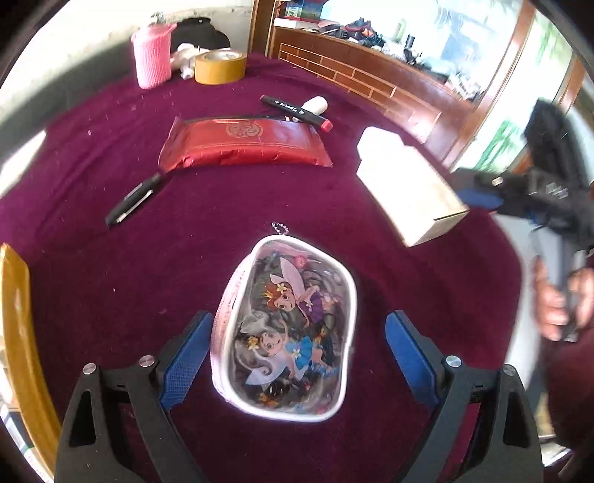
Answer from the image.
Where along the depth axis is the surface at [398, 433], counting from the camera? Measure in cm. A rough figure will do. 11 cm
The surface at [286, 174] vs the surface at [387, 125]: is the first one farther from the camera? No
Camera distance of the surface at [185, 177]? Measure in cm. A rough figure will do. 19 cm
